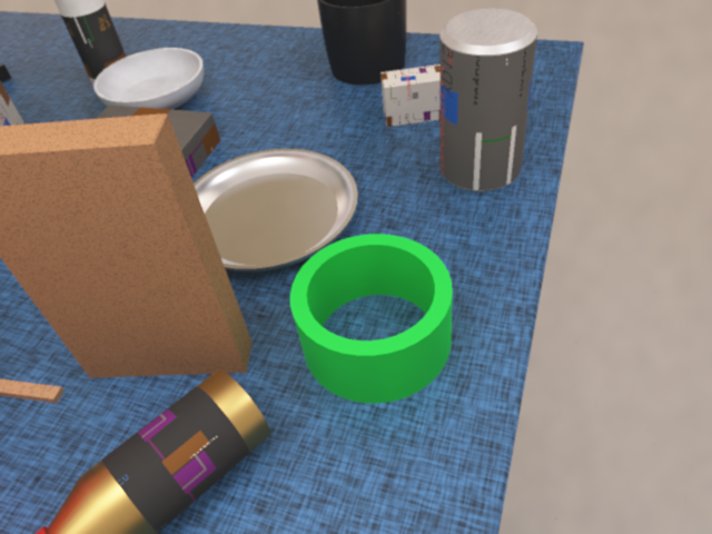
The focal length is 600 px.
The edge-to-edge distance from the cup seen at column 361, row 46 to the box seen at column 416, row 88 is 5.2 centimetres.
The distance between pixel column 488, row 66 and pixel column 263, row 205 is 20.5 centimetres.
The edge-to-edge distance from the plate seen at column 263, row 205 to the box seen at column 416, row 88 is 8.2 centimetres.
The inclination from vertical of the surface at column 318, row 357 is 0 degrees.
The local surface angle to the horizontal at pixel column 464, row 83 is 90 degrees.
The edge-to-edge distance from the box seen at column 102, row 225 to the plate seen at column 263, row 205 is 5.1 centimetres.
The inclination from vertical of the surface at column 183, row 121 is 90 degrees.
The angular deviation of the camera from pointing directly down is 45 degrees.
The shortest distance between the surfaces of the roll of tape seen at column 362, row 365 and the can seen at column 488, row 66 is 11.1 centimetres.
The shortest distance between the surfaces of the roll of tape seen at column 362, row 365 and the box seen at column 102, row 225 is 3.4 centimetres.
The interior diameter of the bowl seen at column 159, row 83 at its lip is 10.6 centimetres.
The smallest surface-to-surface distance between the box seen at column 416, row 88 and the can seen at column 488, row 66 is 4.9 centimetres.
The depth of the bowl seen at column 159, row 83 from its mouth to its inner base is 2.4 centimetres.
